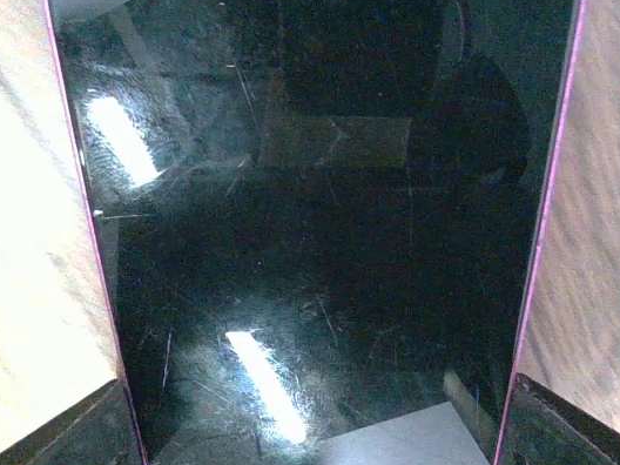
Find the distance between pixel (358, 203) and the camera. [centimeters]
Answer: around 7.2 cm
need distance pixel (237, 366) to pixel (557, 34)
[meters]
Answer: around 0.073 m
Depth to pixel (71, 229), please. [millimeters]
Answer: around 83 mm
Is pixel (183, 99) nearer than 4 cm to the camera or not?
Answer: no
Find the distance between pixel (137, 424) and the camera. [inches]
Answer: around 3.5 in
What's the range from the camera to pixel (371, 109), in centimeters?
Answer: around 6.7 cm
